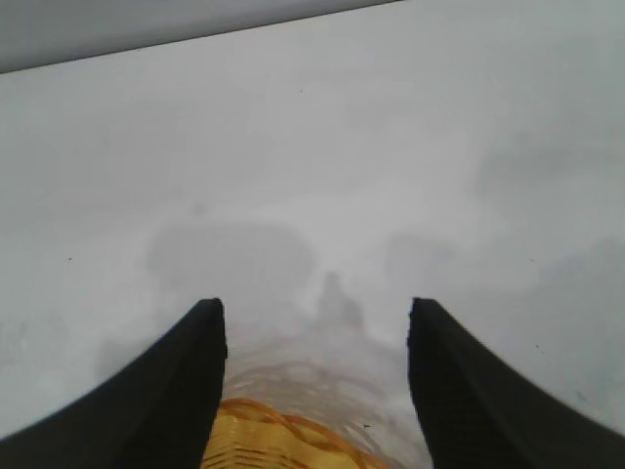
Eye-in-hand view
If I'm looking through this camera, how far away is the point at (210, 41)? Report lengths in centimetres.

30

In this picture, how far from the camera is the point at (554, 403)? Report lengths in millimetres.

80

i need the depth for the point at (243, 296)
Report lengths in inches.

10

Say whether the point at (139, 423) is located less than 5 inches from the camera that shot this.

yes

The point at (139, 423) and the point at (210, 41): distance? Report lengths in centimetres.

27

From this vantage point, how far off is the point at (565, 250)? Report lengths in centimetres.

27

